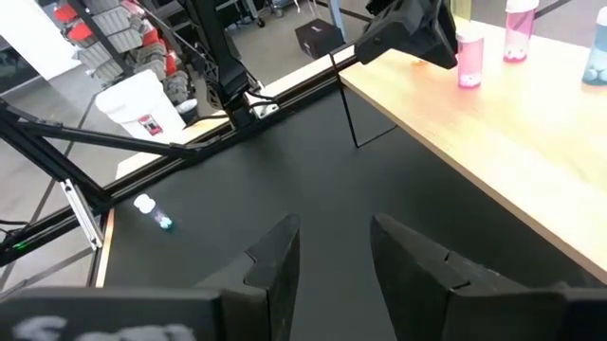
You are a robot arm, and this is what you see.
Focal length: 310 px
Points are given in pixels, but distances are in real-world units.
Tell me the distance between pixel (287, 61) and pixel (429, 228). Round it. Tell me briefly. 112 inches or so.
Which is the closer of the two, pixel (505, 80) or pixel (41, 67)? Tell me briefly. Pretty sure it's pixel (505, 80).
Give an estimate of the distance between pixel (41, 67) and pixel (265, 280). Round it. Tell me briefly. Estimated: 235 inches.
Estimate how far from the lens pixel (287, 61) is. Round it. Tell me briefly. 117 inches, roughly.
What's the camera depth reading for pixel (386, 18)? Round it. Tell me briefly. 9 inches.
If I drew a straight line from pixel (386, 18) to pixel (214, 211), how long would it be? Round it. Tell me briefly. Around 17 inches, point to point.
